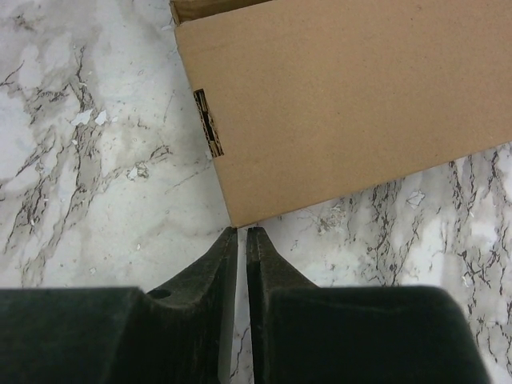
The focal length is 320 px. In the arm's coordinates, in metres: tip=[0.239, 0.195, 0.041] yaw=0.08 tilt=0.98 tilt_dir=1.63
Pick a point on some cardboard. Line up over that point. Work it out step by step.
Cardboard: at (334, 98)
Going straight down, the gripper lands at: (242, 230)
Gap right in the picture ≈ 0.040 m
Gap up in the picture ≈ 0.057 m
Picture right, in the arm's axes = (cos(yaw), sin(yaw)) = (cos(0.08), sin(0.08)) = (0.997, 0.080)
Picture up, in the arm's axes = (-sin(yaw), cos(yaw)) = (-0.080, 0.997)
Move = gap right × picture right + gap up × picture up = 0.040 × (0.997, 0.080) + 0.057 × (-0.080, 0.997) = (0.035, 0.060) m
New position = tip + move = (0.239, 0.195) + (0.035, 0.060) = (0.274, 0.255) m
Length of the move = √(0.035² + 0.060²) = 0.069 m
Lined up before moving (within 0.02 m)? 0.069 ≥ 0.02, so no
